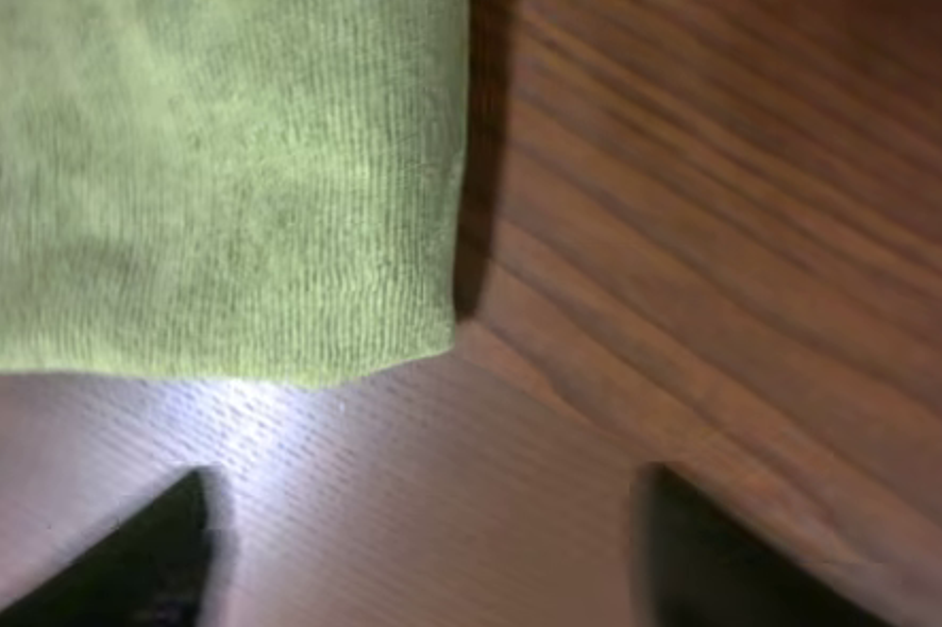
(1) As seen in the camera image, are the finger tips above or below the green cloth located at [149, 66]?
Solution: below
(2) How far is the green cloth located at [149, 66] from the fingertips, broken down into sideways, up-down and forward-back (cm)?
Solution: 6.0 to the left, 4.7 up, 8.5 forward
